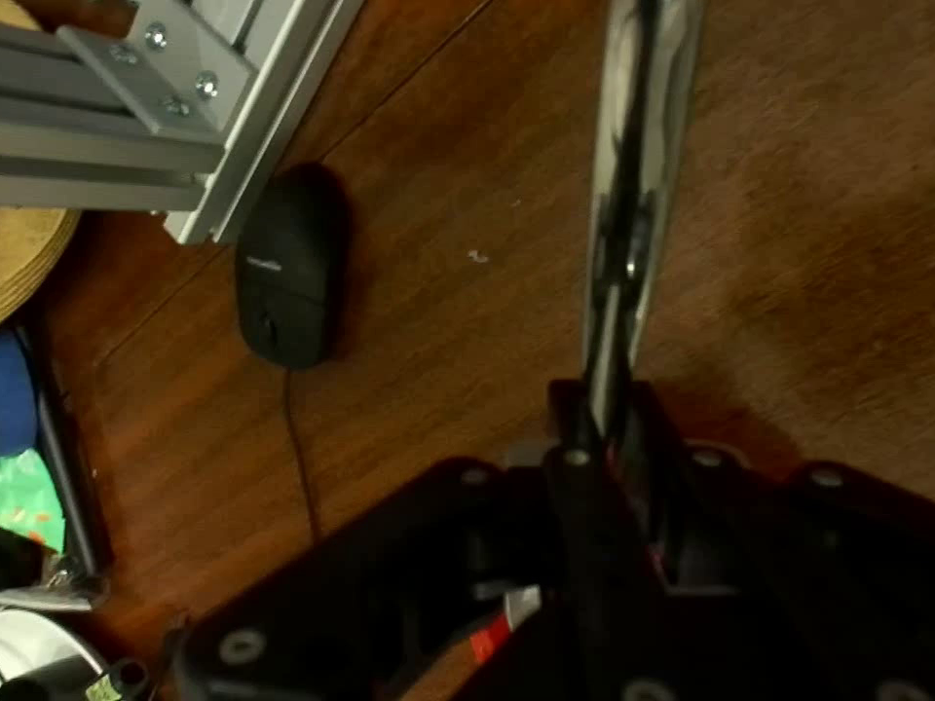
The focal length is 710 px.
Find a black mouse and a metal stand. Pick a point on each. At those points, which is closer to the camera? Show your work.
Black mouse: pixel (294, 237), depth ~ 34.8 cm
Metal stand: pixel (0, 115), depth ~ 25.4 cm
Comparison: 25.4 < 34.8
Closer to the camera: metal stand
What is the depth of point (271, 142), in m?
0.360
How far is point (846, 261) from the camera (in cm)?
26.7
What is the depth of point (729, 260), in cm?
28.5
